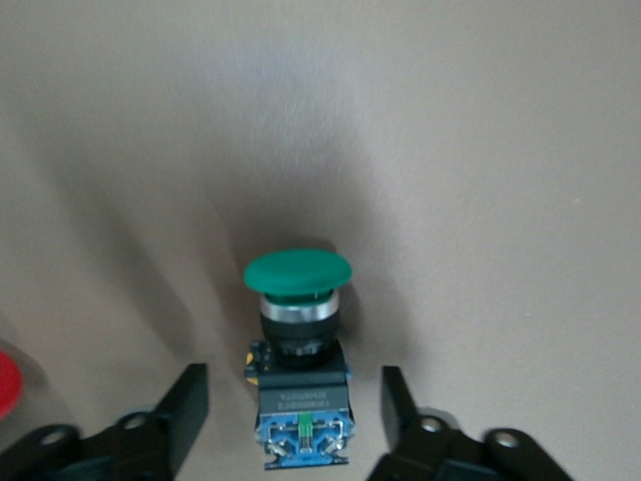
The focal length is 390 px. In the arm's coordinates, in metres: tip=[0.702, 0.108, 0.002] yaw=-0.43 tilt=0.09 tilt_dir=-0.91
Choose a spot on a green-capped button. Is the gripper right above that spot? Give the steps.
Green-capped button: at (296, 276)
Going straight down, the gripper lands at: (297, 383)
Gap right in the image ≈ 0.000 m
Gap up in the image ≈ 0.053 m
Image right, in the arm's axes = (cos(yaw), sin(yaw)) = (cos(-0.43), sin(-0.43)) = (0.909, -0.417)
Image up, in the arm's axes = (-sin(yaw), cos(yaw)) = (0.417, 0.909)
Move = gap right * image right + gap up * image up = 0.000 * (0.909, -0.417) + 0.053 * (0.417, 0.909) = (0.022, 0.048) m
New position = tip + move = (0.702, 0.108) + (0.022, 0.048) = (0.724, 0.156) m
Distance to move = sqrt(0.022^2 + 0.048^2) = 0.053 m
Lined up (within 0.02 m)? 0.053 >= 0.02, so no
